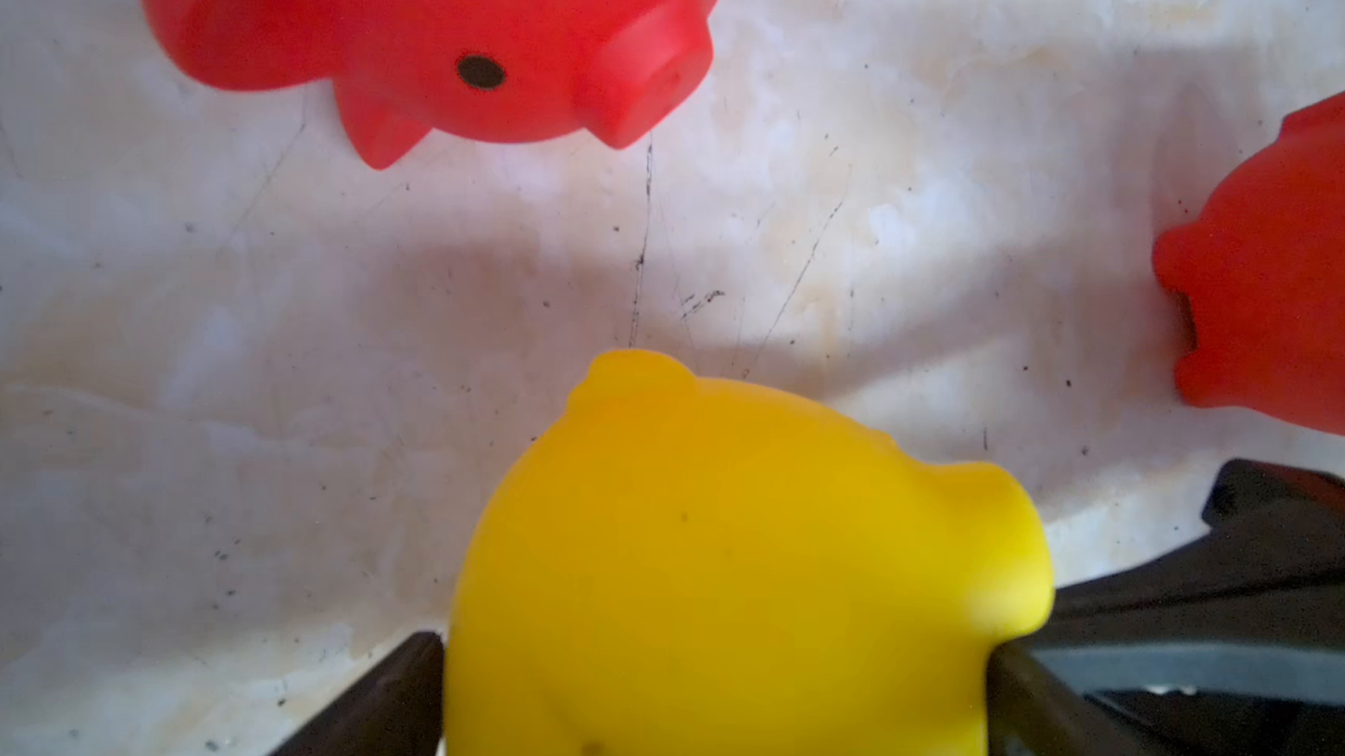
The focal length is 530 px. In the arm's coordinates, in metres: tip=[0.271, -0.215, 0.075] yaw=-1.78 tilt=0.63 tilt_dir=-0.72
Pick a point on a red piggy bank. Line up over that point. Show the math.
Red piggy bank: at (487, 16)
Spot straight below the gripper: (700, 660)
Offset right in the picture ≈ -0.038 m
Offset up in the picture ≈ 0.099 m
Picture right, in the arm's axes = (cos(yaw), sin(yaw)) = (cos(-1.78), sin(-1.78)) = (-0.208, -0.978)
Picture up, in the arm's axes = (-sin(yaw), cos(yaw)) = (0.978, -0.208)
Move = offset right × picture right + offset up × picture up = -0.038 × (-0.208, -0.978) + 0.099 × (0.978, -0.208) = (0.105, 0.017) m
Goal = tip + move = (0.271, -0.215) + (0.105, 0.017) = (0.376, -0.198) m
Distance to move = √(0.105² + 0.017²) = 0.106 m
Lined up to begin with (within 0.02 m)? 0.106 ≥ 0.02, so no
